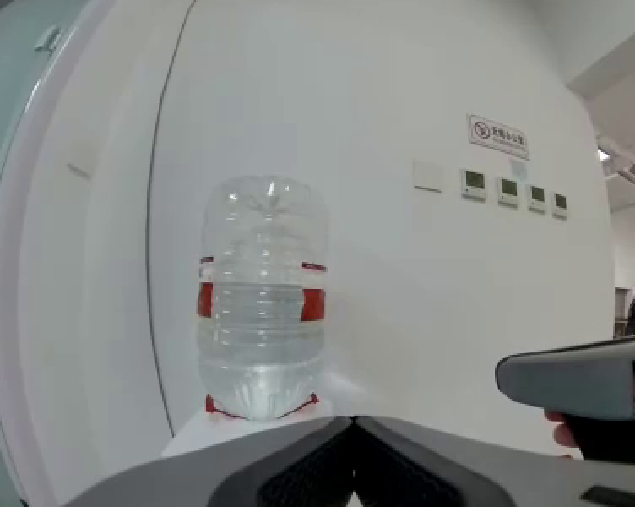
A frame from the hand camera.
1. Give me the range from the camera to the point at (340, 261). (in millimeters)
664 mm or so.
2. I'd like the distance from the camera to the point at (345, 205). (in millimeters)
The point at (345, 205) sits about 686 mm away.
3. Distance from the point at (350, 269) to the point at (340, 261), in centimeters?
Somewhere around 3.5 cm.
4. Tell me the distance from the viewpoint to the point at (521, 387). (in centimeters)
Somewhere near 9.8 cm.
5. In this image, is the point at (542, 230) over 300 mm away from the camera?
Yes
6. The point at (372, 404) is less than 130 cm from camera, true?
Yes
